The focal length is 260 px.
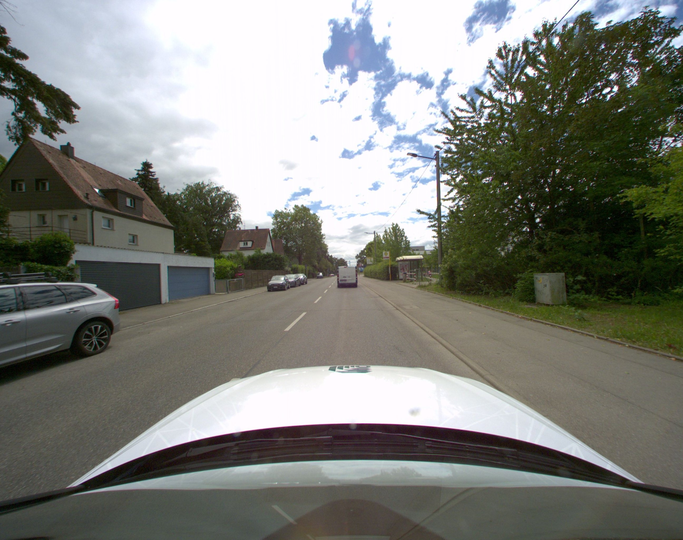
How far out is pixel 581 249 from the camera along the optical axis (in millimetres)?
9707

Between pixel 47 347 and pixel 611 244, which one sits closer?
pixel 47 347

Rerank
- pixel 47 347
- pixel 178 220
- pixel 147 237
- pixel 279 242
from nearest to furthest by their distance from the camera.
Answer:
1. pixel 47 347
2. pixel 147 237
3. pixel 178 220
4. pixel 279 242

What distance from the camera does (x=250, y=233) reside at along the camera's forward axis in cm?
5750

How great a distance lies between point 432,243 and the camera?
40731 millimetres

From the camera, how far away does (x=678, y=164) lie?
4775mm

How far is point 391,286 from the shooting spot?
2114 cm

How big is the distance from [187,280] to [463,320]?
18269 millimetres

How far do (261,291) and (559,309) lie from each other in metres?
21.3

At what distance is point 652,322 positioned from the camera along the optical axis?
17.9 feet

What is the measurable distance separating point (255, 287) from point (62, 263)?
1808 cm

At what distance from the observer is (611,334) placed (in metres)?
4.95

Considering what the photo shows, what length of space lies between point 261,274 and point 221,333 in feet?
80.9

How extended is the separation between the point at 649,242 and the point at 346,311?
35.3 ft

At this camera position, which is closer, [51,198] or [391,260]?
[51,198]

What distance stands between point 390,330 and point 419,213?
9.52m

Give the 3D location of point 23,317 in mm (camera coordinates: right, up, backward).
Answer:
(-5568, -830, -4401)

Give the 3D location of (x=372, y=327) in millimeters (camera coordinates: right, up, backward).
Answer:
(689, -1552, -6775)

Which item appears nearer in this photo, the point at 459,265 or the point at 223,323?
the point at 223,323

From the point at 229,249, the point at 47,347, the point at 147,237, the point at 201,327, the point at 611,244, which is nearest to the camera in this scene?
the point at 47,347

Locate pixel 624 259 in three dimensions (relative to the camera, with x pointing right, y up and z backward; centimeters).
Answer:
(975, 30, -895)

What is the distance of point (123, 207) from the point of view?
21.4 metres

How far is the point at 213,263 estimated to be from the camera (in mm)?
21359
